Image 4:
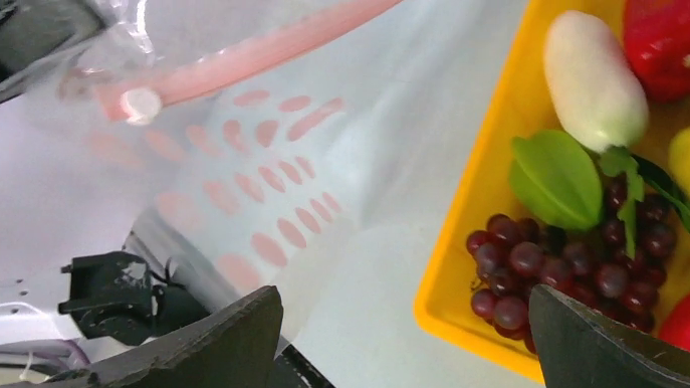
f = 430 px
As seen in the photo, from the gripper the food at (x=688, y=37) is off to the right.
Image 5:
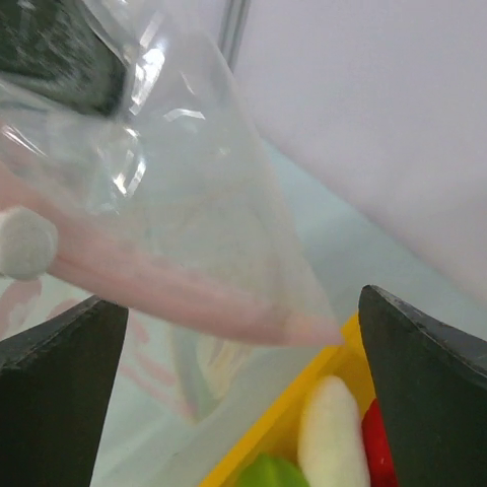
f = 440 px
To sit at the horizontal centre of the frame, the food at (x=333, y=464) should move left.
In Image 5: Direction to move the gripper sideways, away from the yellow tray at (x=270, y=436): left.
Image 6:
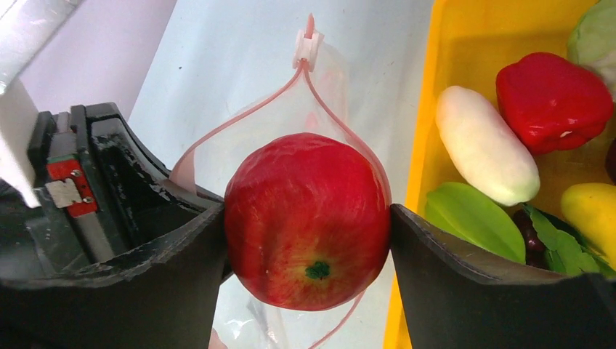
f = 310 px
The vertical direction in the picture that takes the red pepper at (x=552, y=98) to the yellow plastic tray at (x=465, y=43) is up.
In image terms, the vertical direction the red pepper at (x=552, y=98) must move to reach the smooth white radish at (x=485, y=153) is down.
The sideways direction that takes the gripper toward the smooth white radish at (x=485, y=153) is right.
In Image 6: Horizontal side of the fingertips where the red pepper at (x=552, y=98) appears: right
